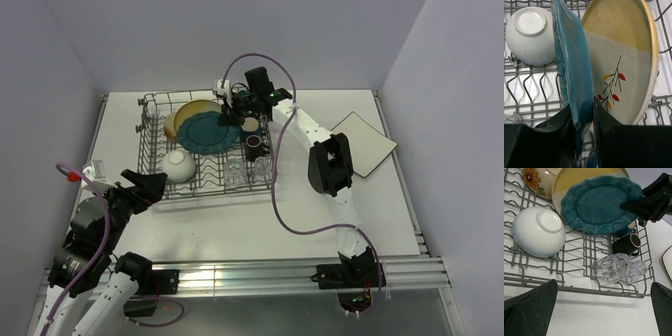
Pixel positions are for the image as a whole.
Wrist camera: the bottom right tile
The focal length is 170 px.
[request] Estimate the left/right move needed to align the gripper with the floral dish at pixel (x=538, y=176). In m, please.
[reply] Left: 0.17m
[request] How far back from the lens is the floral dish at pixel (x=538, y=176), in m?
[reply] 0.40m
